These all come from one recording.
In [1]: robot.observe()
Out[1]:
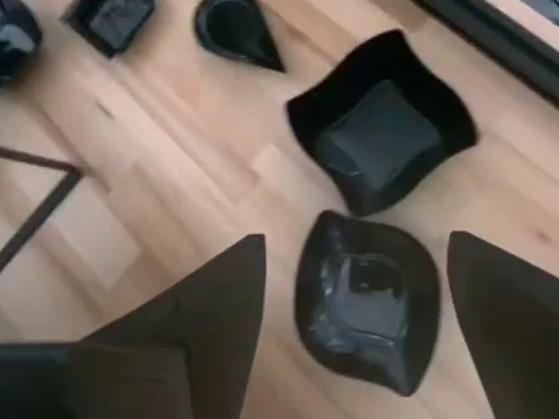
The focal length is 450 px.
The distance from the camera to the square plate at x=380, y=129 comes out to 29 centimeters.
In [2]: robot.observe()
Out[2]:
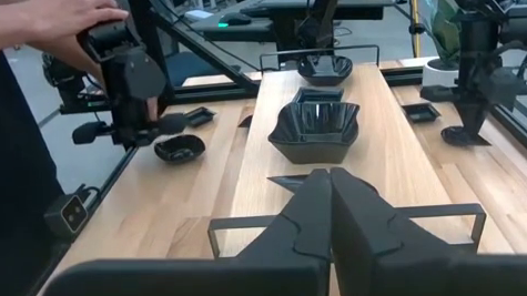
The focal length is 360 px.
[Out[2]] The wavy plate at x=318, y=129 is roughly 9 centimeters across.
